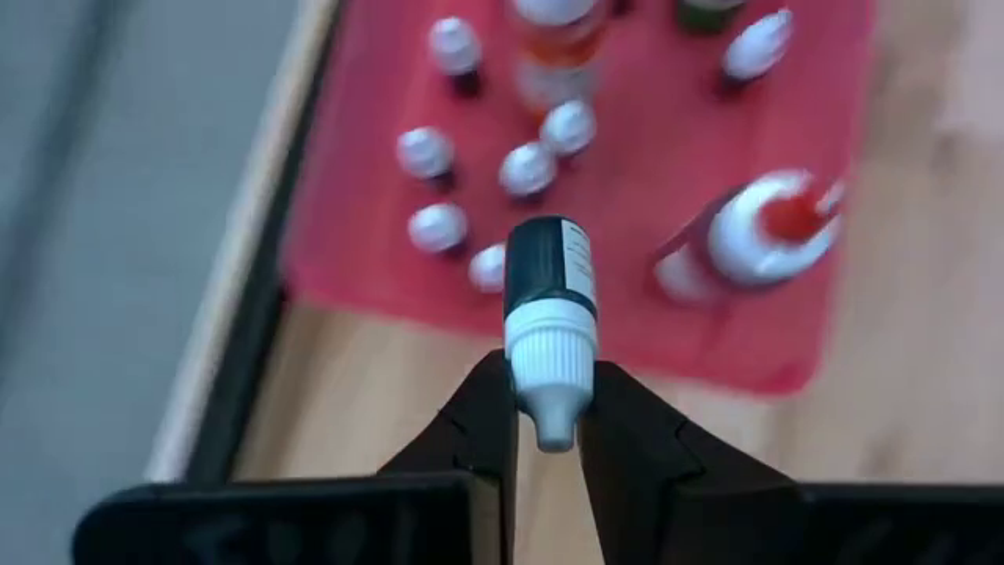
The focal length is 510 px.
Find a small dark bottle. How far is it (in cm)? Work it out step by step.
Position in the image: (548, 298)
Edge pixels: (551, 217), (551, 451)
Size in pixels = 451 - 217 = 234 px
True size ≈ 4.5 cm
Depth = focal length × true size / size in pixels = 510 × 4.5 / 234 = 9.8 cm
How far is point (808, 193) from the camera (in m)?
0.126
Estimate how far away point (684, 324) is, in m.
0.230
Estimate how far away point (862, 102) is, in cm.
23.2
